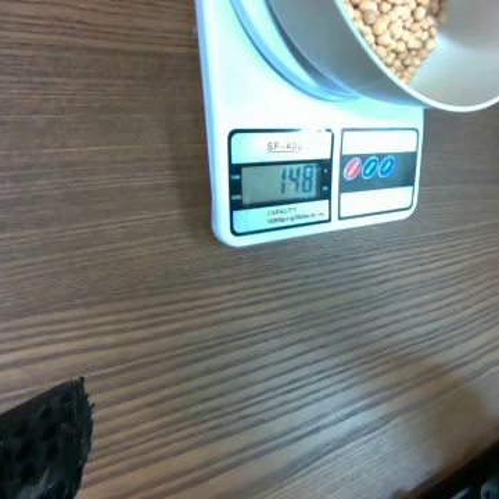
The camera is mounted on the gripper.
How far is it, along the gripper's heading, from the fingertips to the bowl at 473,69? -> 18.3 centimetres along the approach axis.
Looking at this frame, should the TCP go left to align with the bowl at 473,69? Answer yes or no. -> No.
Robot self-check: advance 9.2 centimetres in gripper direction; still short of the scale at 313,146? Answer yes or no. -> Yes.
